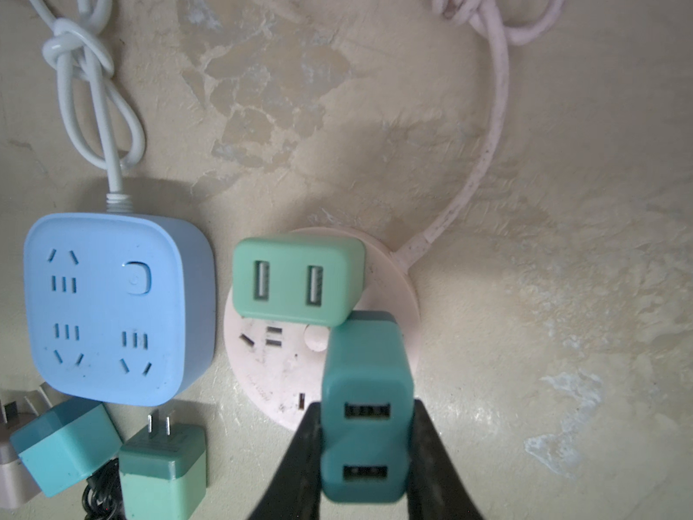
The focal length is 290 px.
the spot at (72, 201) z distance from camera - 19.7 centimeters
viewer distance to the spot at (56, 200) - 19.9 centimeters
depth gap the spot at (139, 417) vs the spot at (234, 76) - 3.8 centimeters
the spot at (379, 281) depth from viewpoint - 13.6 centimeters
